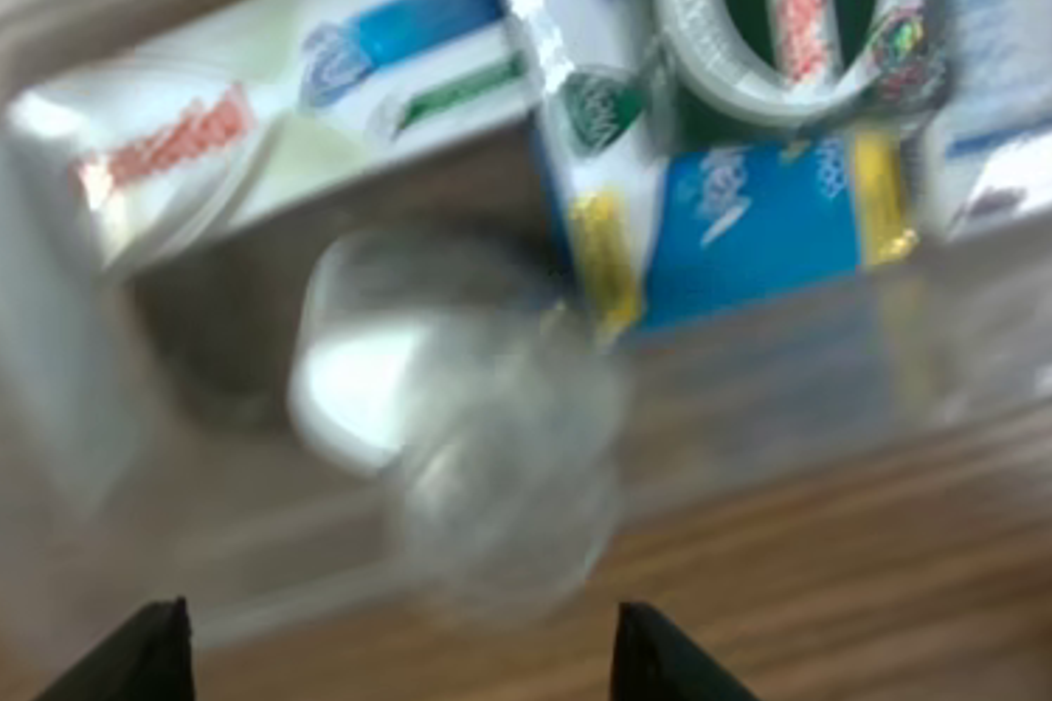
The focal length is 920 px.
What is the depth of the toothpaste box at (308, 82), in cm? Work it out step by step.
Actual span: about 11.3 cm
Edge pixels: (64, 178), (499, 8)
Span in the image = sqrt((499 - 64)^2 + (178 - 8)^2) = 467 px
Depth = focal length * actual span / span in the image = 920 * 11.3 / 467 = 22.3 cm
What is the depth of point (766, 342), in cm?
26.5
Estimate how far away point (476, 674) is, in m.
0.292
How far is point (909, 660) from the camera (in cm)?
29.1
